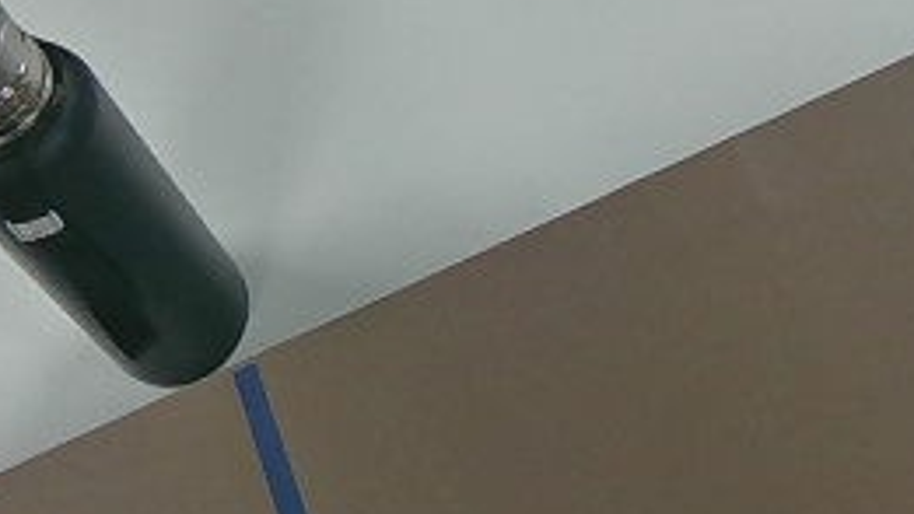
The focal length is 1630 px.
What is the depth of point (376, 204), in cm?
77.2
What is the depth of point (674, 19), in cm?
79.4
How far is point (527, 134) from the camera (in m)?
0.775
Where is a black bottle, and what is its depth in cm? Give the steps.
Location: (29, 141)
Endpoints: (5, 243), (128, 123)
Size in pixels = √((128 − 5)² + (243 − 123)²) = 172 px
Physical size ≈ 6.5 cm
Depth = focal length × physical size ÷ size in pixels = 1630 × 6.5 ÷ 172 = 61.6 cm
